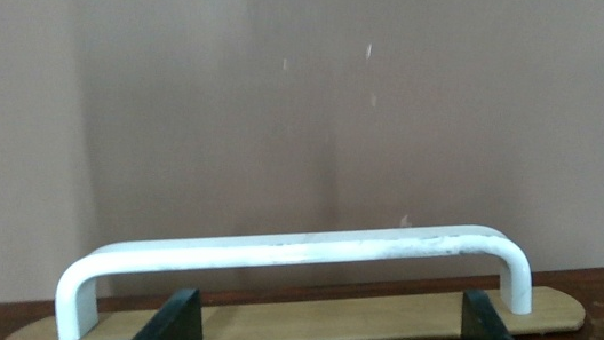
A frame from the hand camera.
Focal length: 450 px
Input: So is the white handle located at (181, 254) left of the fingers, or right of them?
Output: left
Input: How far must the end effector move forward until its tips are level with the white handle located at (181, 254) in centimeters?
Output: 0.5
